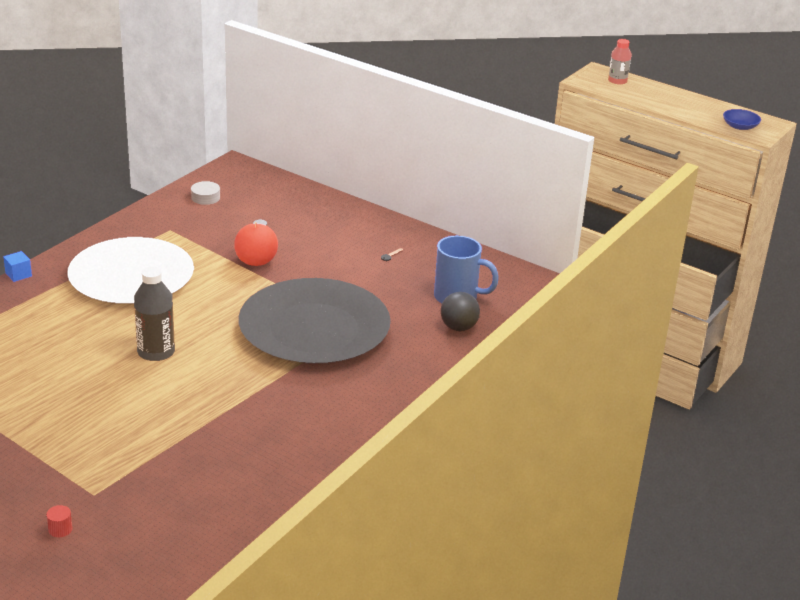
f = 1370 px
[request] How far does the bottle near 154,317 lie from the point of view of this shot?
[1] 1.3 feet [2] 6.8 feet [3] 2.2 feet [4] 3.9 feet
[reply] [2]
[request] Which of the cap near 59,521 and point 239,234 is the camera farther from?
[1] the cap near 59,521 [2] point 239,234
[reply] [2]
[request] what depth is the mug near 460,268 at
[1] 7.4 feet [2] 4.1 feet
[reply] [1]
